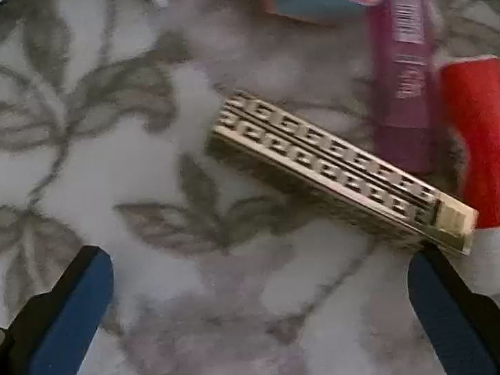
Q1. Suppose the purple lighter and the gold patterned bar swapped spots. In the image, which side of the purple lighter would the gold patterned bar then be on: right or left?
A1. right

Q2. Reading this photo right to left, which comes first, the gold patterned bar or the purple lighter?
A2. the purple lighter

